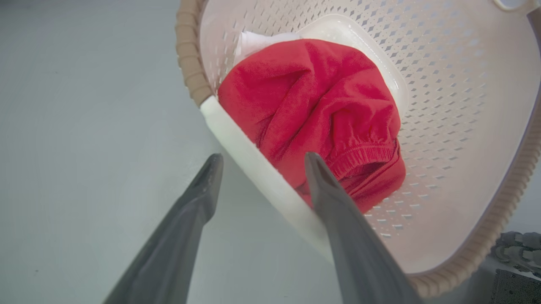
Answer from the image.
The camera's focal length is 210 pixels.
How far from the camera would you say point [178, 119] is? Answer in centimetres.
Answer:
26.3cm.
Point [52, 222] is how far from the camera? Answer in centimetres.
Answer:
22.4cm.
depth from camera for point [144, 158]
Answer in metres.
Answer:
0.251m.
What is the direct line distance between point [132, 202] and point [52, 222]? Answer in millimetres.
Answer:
90mm.
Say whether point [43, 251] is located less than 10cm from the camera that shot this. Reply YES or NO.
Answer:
NO.
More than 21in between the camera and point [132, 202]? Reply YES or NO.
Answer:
NO.
